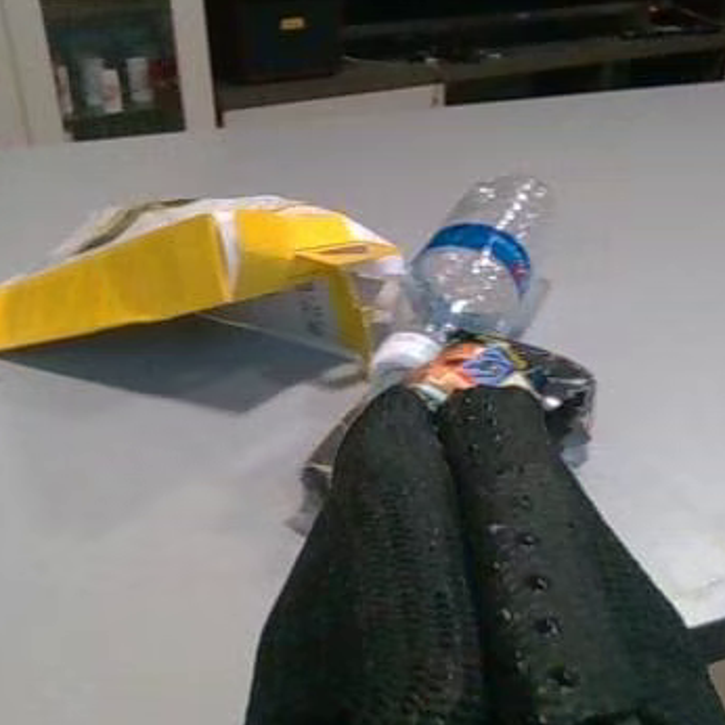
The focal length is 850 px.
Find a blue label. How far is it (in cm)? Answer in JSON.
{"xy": [485, 239], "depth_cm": 35.4}
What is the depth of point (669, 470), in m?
0.290
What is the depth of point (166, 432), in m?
0.320
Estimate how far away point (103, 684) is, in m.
0.214
